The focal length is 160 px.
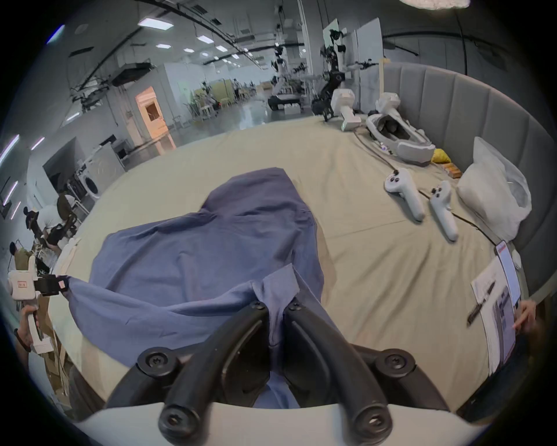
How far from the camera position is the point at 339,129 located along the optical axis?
1.966ft

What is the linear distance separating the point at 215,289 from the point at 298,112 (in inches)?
134.85

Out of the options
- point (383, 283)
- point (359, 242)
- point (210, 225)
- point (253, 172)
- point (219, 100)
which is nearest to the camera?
point (383, 283)

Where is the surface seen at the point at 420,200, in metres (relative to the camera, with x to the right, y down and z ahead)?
(0.278, -0.045, 0.243)

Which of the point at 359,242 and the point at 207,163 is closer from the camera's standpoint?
the point at 359,242

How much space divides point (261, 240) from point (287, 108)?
11.021ft

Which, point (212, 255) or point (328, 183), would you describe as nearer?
point (212, 255)

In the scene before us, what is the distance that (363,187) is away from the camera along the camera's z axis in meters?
0.327

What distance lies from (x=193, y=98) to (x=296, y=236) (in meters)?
7.553

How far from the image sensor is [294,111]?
9.022 ft

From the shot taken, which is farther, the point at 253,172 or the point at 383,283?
the point at 253,172

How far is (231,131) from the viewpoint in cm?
79.3

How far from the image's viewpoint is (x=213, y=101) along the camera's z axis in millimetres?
4909

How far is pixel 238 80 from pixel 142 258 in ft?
23.337

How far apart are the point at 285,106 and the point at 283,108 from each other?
14.00 inches

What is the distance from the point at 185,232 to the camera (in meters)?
0.308

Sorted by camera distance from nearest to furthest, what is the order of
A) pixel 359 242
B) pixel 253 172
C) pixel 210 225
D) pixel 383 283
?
1. pixel 383 283
2. pixel 359 242
3. pixel 210 225
4. pixel 253 172

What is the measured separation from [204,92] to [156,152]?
11.890 ft

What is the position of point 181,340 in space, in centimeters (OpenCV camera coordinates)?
(-12.9, 15.6, 15.7)

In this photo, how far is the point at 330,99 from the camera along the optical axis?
74.40 inches

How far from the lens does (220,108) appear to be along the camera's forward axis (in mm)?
5169

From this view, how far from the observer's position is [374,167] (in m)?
0.376

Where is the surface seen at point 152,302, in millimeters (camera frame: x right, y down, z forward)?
(-209, 131, 198)
